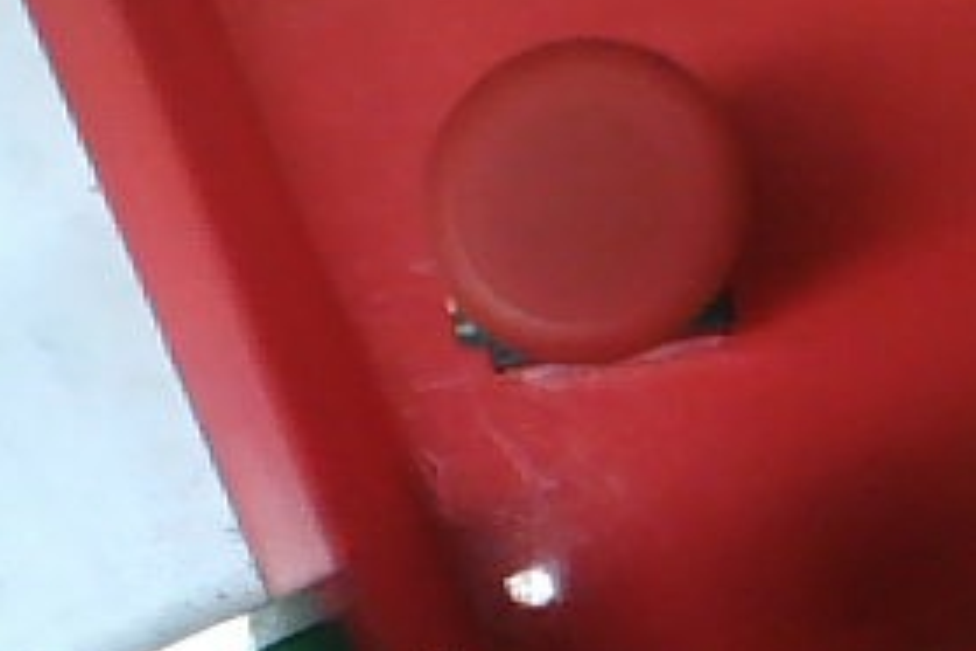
Q1. From this photo, how wide is the red button at pixel (585, 183)? Use m. Tell me briefly.
A1. My estimate is 0.036 m.

Q2. what is distance of the red button at pixel (585, 183) to the camera
Use m. Tell me briefly.
A2. It's 0.202 m away.

